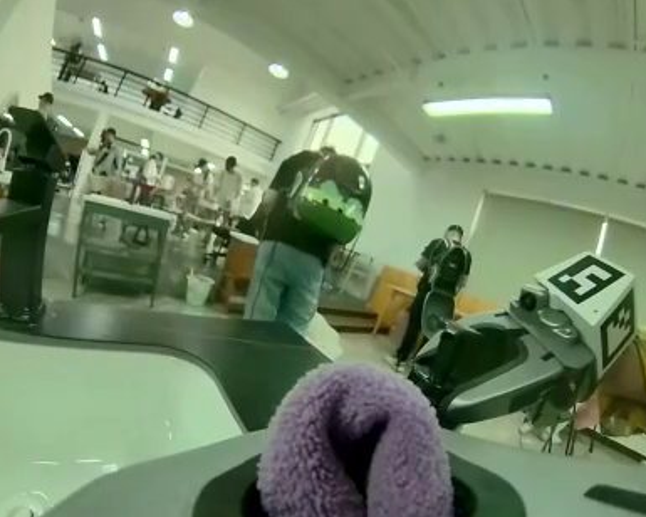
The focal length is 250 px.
### Checking: how far is point (532, 160) from point (423, 239) in metres? Tell me briefly.
Just about 1.98 m.

### Checking: how far is point (391, 344) from point (341, 318) in metres? Tell me briefly.
Just about 0.76 m.

### Checking: how far is point (519, 141) from point (534, 242) in metres? Tell me briefly.
Just about 1.36 m.

